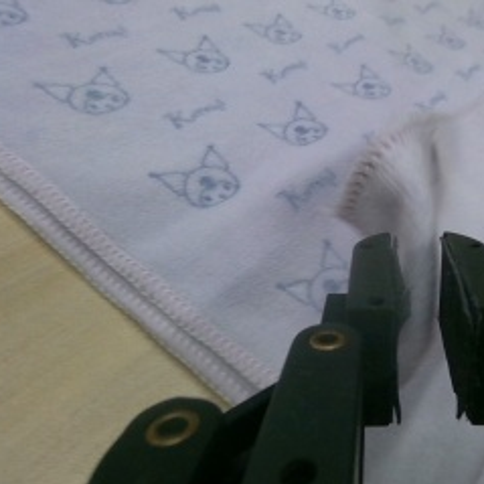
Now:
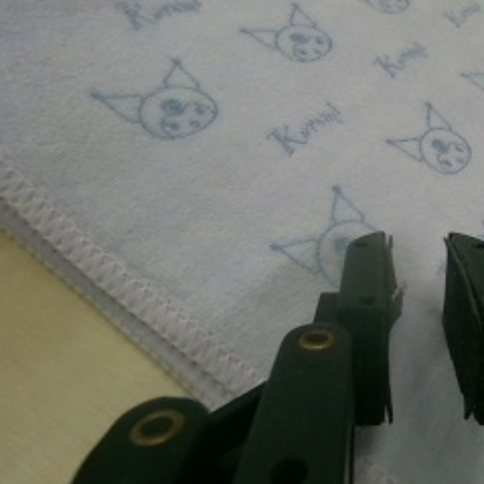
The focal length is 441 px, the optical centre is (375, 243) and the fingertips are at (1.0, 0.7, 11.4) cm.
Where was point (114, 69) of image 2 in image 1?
[53, 70]
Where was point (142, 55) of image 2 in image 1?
[77, 63]
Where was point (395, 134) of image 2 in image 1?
[266, 120]
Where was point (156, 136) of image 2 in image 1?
[81, 111]
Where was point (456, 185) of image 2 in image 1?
[306, 151]
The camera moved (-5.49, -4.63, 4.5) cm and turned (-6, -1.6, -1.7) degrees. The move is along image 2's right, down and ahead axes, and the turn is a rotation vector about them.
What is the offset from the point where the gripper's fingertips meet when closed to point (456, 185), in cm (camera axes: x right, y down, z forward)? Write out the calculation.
In image 1: (306, 151)
Lens distortion: small
Without the rotation = (306, 151) rotated by (6, 1.6, 1.7) degrees = (320, 100)
Disparity in x = 320 - 456 = -136 px
Pixels from centre = 320 - 375 = -55 px
Depth = (focal length * move right - pixels from centre * move ahead) / disparity = (441 * (-5.49) - (-55) * 4.5) / (-136) = (-2421.09 - (-247.5)) / (-136) = -2173.59 / (-136) = 16.0 cm
Right of the camera = (x - centre x) * depth / focal length = (456 - 375) * 16.0 / 441 = 2.9 cm
Down from the camera = (y - centre y) * depth / focal length = (185 - 243) * 16.0 / 441 = -2.1 cm
Offset = (right, down, depth) - fingertips = (2.9, -2.1, 16.0) - (1.0, 0.7, 11.4) = (1.9, -2.8, 4.6) cm
If I closed now, would that point be between the fingertips? no
